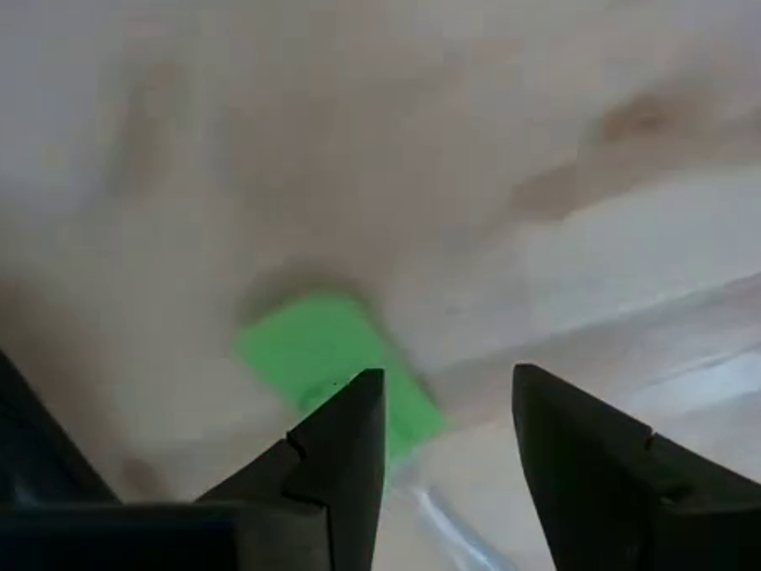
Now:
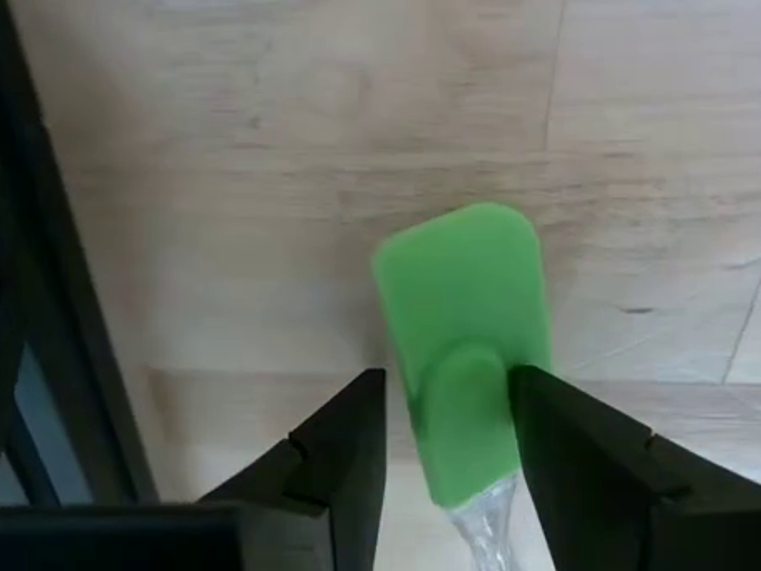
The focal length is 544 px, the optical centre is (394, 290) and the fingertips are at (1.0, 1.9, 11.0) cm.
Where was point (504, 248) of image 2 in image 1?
[336, 318]
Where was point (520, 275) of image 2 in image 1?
[354, 330]
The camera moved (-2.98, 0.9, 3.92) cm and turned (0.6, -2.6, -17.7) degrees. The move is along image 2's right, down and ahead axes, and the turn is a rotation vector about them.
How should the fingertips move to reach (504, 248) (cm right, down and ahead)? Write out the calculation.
Same point in image 1: (336, 318)
Lens distortion: small
With the camera's turn undone = (336, 318) rotated by (-0.6, 2.6, 17.7) degrees = (354, 308)
Parallax in x = 354 − 504 = -150 px
Pixels from centre = 354 − 394 = -40 px
Depth = (focal length × move right − pixels from centre × move ahead) / parallax = (544 × (-2.98) − (-40) × 3.92) / (-150) = (-1621.12 − (-156.8)) / (-150) = -1464.32 / (-150) = 9.8 cm
Right of the camera = (x − centre x) × depth / focal length = (504 − 394) × 9.8 / 544 = 2.0 cm
Down from the camera = (y − centre y) × depth / focal length = (248 − 290) × 9.8 / 544 = -0.8 cm
From the fingertips = (right, down, depth) − fingertips = (2.0, -0.8, 9.8) − (1.0, 1.9, 11.0) = (1.0, -2.7, -1.2) cm
Is that point where the fingertips would close? no
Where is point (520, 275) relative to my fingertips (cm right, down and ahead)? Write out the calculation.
Same point in image 1: (354, 330)
Lens distortion: small
With the camera's turn undone = (354, 330) rotated by (-0.6, 2.6, 17.7) degrees = (367, 325)
Parallax in x = 367 − 520 = -153 px
Pixels from centre = 367 − 394 = -27 px
Depth = (focal length × move right − pixels from centre × move ahead) / parallax = (544 × (-2.98) − (-27) × 3.92) / (-153) = (-1621.12 − (-105.84)) / (-153) = -1515.28 / (-153) = 9.9 cm
Right of the camera = (x − centre x) × depth / focal length = (520 − 394) × 9.9 / 544 = 2.3 cm
Down from the camera = (y − centre y) × depth / focal length = (275 − 290) × 9.9 / 544 = -0.3 cm
From the fingertips = (right, down, depth) − fingertips = (2.3, -0.3, 9.9) − (1.0, 1.9, 11.0) = (1.3, -2.2, -1.1) cm
Is that point where the fingertips would close? no
